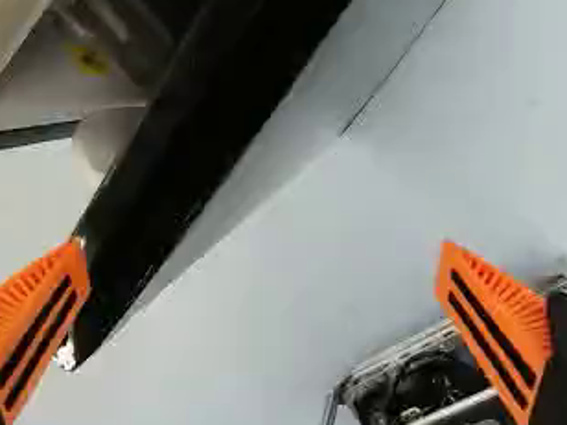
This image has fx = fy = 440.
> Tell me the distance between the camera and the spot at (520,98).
The camera is 833 mm from the spot at (520,98).
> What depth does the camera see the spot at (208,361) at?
The spot at (208,361) sits about 1191 mm away.
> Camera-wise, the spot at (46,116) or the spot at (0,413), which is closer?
Looks like the spot at (0,413).
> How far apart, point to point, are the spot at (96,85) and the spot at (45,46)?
I'd say 46 mm.
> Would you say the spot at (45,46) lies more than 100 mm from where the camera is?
Yes.
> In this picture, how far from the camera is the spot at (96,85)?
Close to 328 mm.
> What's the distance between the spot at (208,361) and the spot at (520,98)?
Roughly 948 mm.
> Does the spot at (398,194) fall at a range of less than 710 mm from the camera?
No.
